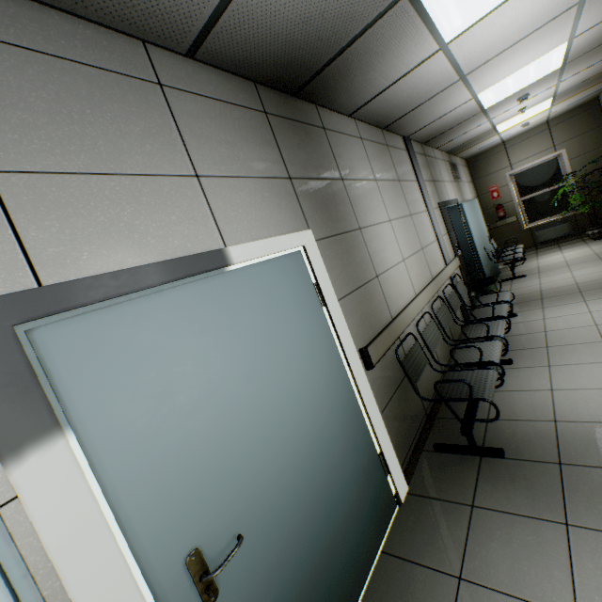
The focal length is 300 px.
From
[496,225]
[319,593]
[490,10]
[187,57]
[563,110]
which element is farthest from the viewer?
[496,225]

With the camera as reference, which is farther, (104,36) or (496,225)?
(496,225)

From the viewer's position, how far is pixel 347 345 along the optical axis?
2.23 m

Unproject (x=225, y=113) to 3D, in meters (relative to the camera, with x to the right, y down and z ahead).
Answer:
(-0.47, -1.16, 1.86)

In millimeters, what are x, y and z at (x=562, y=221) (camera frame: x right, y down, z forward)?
(7317, -2228, 8438)

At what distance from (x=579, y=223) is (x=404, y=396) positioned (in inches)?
361

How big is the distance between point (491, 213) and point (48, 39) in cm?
1084

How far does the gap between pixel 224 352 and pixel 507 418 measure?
2741mm

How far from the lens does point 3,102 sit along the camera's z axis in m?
1.05

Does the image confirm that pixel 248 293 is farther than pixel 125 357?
Yes

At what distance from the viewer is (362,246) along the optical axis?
283cm

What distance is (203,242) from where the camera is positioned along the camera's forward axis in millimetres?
1532

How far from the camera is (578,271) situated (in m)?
5.83

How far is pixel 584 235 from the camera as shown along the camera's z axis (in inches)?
326

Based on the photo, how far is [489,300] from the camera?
15.2ft

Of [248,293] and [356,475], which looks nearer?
[248,293]

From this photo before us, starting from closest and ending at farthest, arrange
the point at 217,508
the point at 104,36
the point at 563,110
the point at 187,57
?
the point at 217,508 < the point at 104,36 < the point at 187,57 < the point at 563,110

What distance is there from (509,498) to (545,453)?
1.68ft

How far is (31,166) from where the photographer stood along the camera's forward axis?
3.50 feet

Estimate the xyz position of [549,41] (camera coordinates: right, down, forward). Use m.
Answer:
(2.74, -2.85, 3.31)

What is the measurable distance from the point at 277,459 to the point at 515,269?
8.48 meters

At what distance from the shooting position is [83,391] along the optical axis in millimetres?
1021

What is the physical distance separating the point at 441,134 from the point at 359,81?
3500 millimetres
